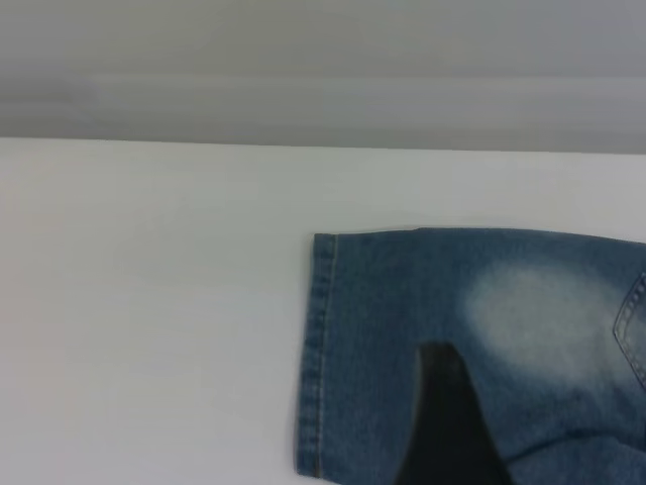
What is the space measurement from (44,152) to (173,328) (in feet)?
0.640

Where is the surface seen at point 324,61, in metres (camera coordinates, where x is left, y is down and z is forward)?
(0.004, -0.163, 0.534)

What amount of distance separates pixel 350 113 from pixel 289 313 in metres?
0.222

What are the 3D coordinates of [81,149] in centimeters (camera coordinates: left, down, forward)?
(20.9, -8.5, 52.5)

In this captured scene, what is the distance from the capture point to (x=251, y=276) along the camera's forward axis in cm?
48.4

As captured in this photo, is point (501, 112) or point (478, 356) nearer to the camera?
point (478, 356)

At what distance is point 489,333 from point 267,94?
0.287 meters

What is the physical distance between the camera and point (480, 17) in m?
0.504

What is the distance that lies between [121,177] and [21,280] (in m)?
0.113

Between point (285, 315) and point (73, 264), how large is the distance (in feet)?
0.543

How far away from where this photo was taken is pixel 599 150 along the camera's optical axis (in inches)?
26.12

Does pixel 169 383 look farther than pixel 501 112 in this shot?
No

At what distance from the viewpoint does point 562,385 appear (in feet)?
1.483

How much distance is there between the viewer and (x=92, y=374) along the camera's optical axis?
1.428ft

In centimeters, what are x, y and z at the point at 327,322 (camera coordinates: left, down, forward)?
(0.2, 5.5, 46.8)

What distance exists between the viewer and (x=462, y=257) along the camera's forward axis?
1.639 feet

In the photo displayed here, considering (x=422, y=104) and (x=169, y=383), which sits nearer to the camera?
(x=169, y=383)

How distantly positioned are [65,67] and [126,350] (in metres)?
0.250

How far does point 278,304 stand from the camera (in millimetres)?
475

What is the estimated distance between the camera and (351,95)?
572 mm

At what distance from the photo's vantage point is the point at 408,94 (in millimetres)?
575
